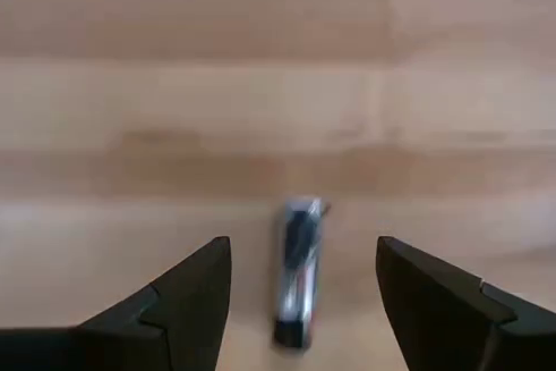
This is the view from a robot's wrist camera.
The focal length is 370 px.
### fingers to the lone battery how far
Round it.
Approximately 0.02 m.

